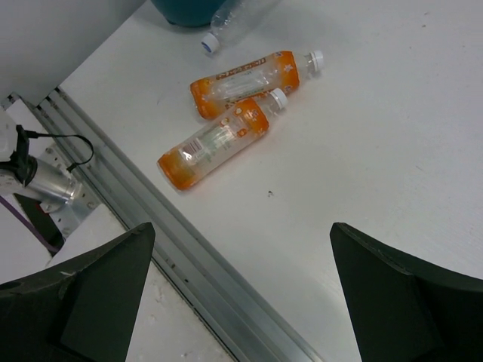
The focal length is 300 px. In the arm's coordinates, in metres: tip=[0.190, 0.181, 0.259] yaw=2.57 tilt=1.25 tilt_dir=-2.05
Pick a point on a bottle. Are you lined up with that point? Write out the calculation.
Bottle: pixel (244, 124)
Going straight down, the gripper lands at: (299, 277)
Offset right in the picture ≈ -0.058 m
Offset up in the picture ≈ 0.214 m
Picture right, in the arm's axes = (cos(yaw), sin(yaw)) = (cos(2.57), sin(2.57)) = (-0.841, 0.541)
Picture up, in the arm's axes = (-sin(yaw), cos(yaw)) = (-0.541, -0.841)
Move = offset right · picture right + offset up · picture up = -0.058 · (-0.841, 0.541) + 0.214 · (-0.541, -0.841) = (-0.067, -0.211) m
Target = tip + move = (0.190, 0.181) + (-0.067, -0.211) = (0.123, -0.030) m
Distance to move = √((-0.067)² + (-0.211)²) = 0.221 m
Lined up (within 0.02 m)? 0.221 ≥ 0.02, so no
